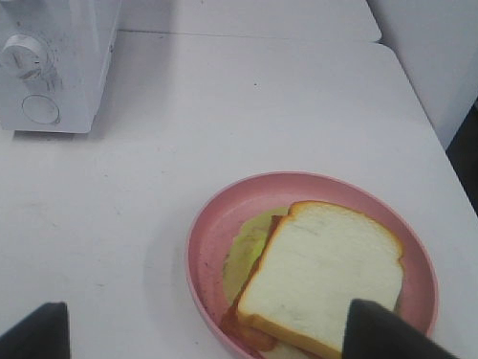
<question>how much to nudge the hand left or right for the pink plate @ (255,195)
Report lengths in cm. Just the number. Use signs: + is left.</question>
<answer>-5.4</answer>
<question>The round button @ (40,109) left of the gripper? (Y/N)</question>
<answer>Y</answer>
